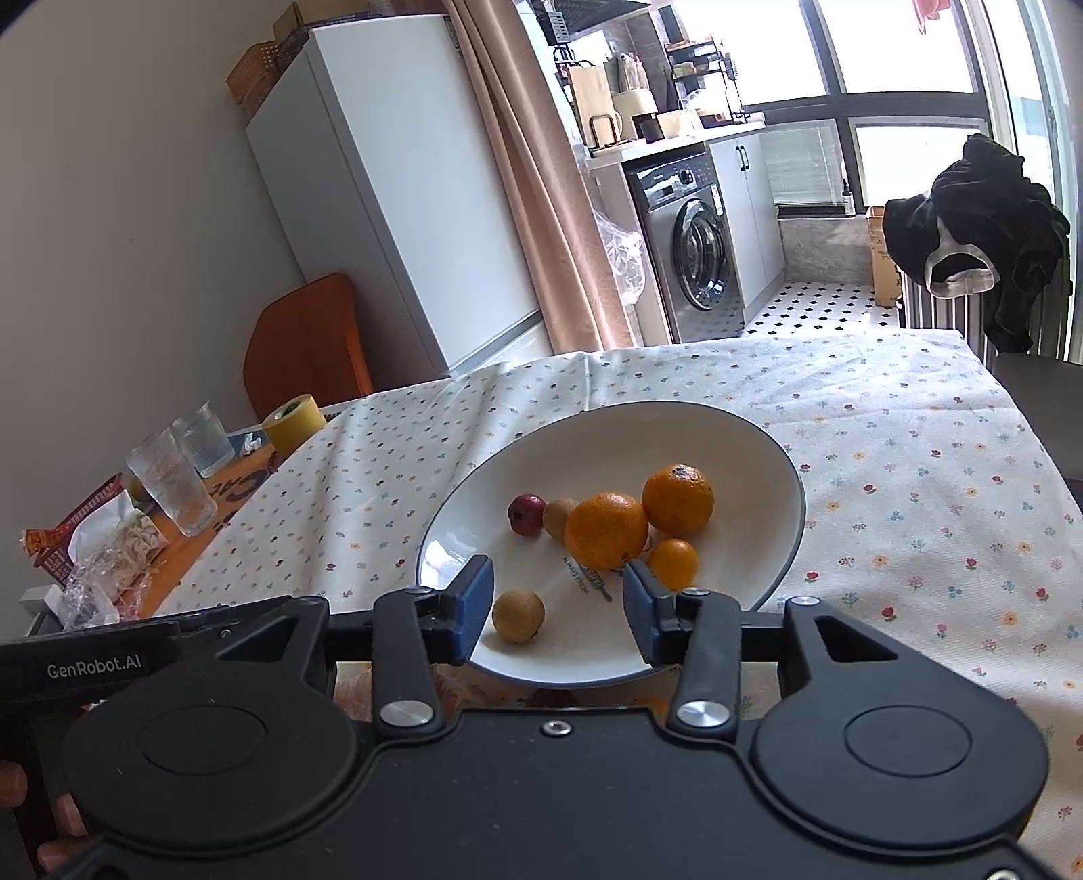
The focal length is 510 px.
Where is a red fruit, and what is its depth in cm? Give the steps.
Pixel: (524, 512)
Edge pixels: (523, 536), (528, 494)
Apparent span = √((528 − 523)² + (536 − 494)²) = 42 px
True span ≈ 2.6 cm
Depth = focal length × true span / apparent span = 510 × 2.6 / 42 = 31.6 cm
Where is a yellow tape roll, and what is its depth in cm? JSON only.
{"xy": [295, 420], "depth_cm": 57.6}
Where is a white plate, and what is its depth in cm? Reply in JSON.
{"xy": [600, 450], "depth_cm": 33.6}
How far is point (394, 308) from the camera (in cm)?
108.8
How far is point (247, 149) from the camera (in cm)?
108.1
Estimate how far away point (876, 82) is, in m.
1.594
